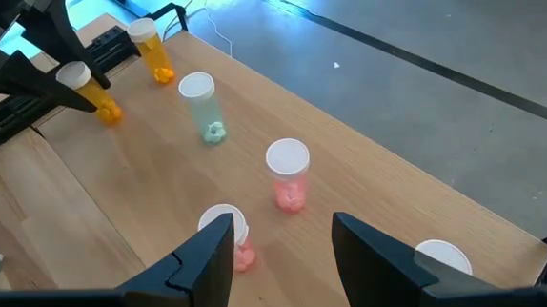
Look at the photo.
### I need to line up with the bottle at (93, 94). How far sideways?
15.5 cm to the left

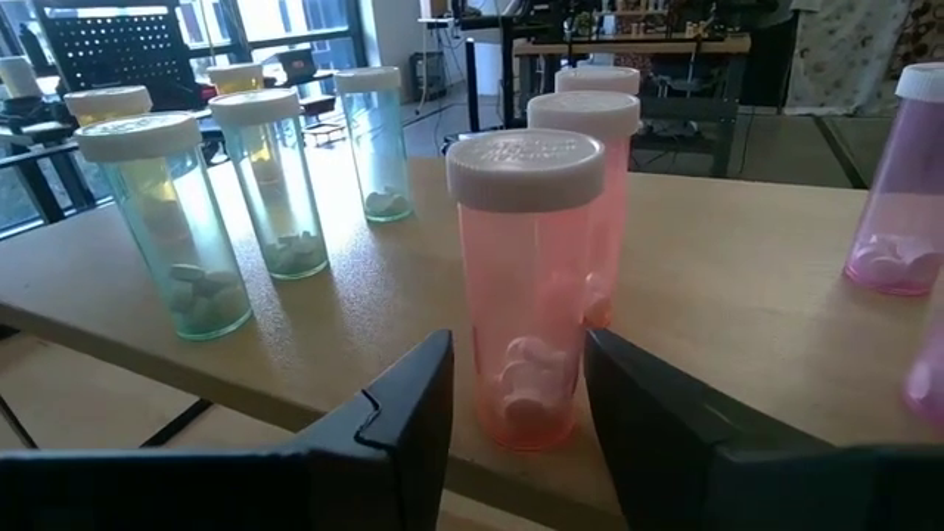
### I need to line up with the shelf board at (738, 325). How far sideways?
6.2 cm to the right

